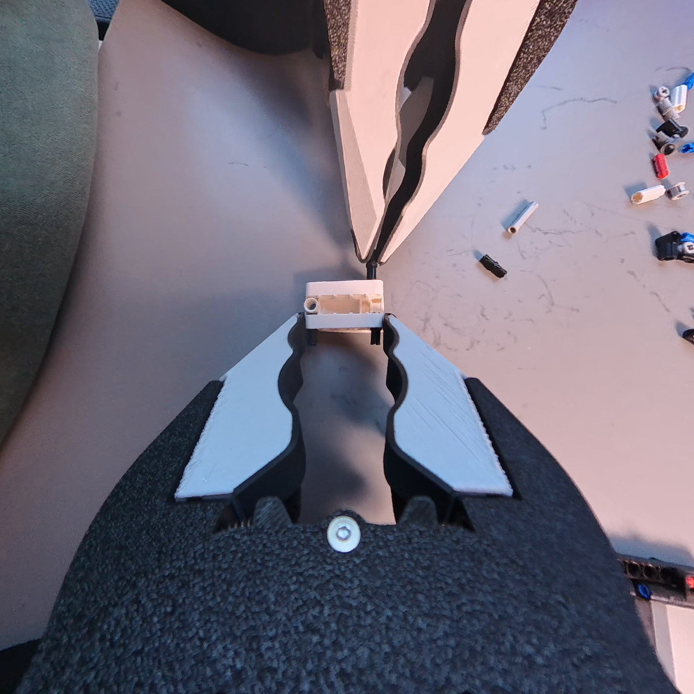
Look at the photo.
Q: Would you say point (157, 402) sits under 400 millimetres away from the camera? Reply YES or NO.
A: YES
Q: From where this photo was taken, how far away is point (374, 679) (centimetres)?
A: 3.7 centimetres
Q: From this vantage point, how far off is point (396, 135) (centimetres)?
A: 11.0 centimetres
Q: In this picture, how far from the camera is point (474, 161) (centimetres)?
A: 17.9 centimetres
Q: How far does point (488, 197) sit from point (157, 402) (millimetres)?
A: 216 millimetres
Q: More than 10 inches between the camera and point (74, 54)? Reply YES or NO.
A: NO
